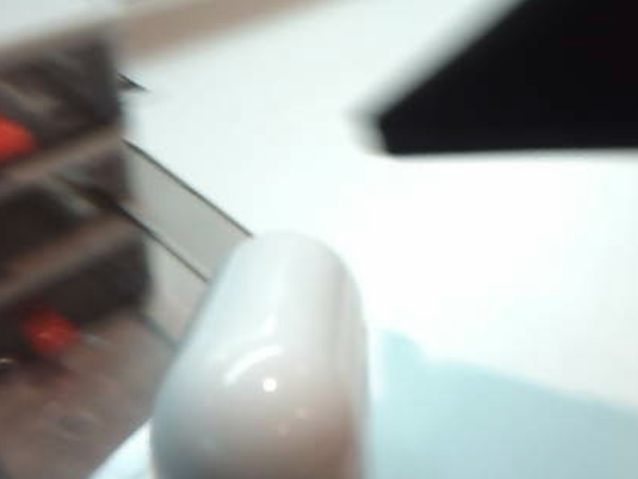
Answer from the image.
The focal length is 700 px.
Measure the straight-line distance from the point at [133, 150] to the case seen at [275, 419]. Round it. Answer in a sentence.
My estimate is 27 centimetres.
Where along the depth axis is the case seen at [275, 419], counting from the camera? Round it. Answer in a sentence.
It's 6 centimetres away.
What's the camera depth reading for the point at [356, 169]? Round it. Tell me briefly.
48 centimetres, roughly.
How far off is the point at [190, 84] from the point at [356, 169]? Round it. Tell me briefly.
16 centimetres or so.
